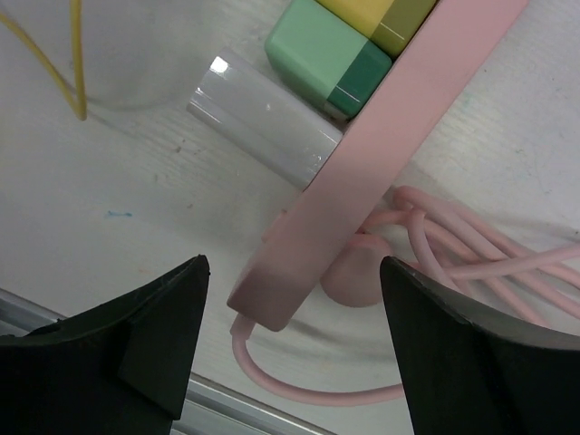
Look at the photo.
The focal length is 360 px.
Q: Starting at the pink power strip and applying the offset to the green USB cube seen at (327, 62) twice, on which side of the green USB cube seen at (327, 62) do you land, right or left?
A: Left
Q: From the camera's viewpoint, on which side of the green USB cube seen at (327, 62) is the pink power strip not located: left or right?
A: Left
